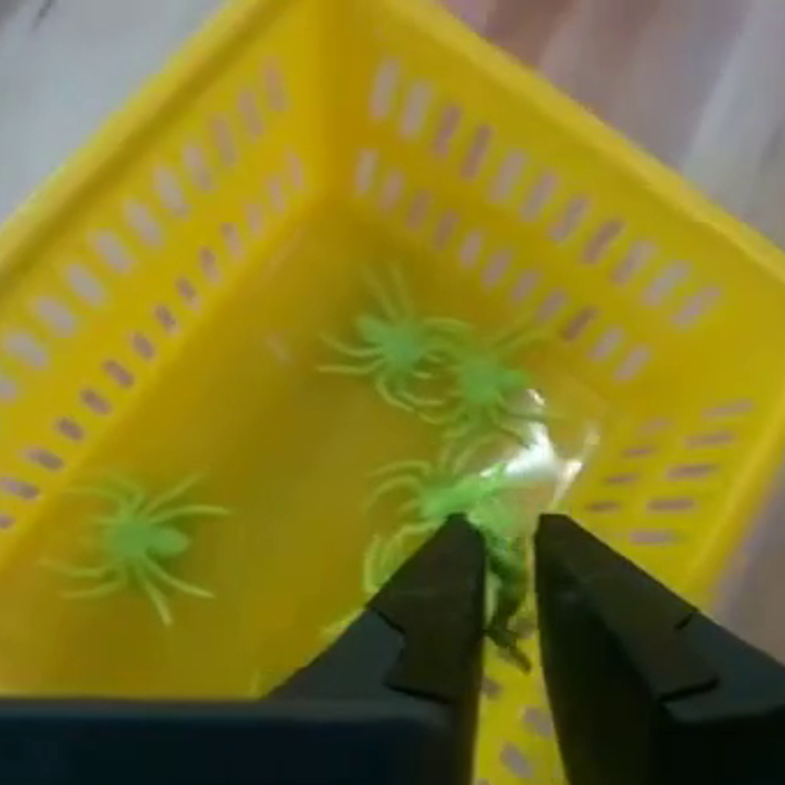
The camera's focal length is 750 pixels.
Question: Depth reading at the green spider at (142, 540) in centimetres? Leave out the unit.
Answer: 14.6

Question: How far must the arm move sideways so the gripper is aligned with the green spider at (142, 540) in centimetres?
Answer: left: 7.0

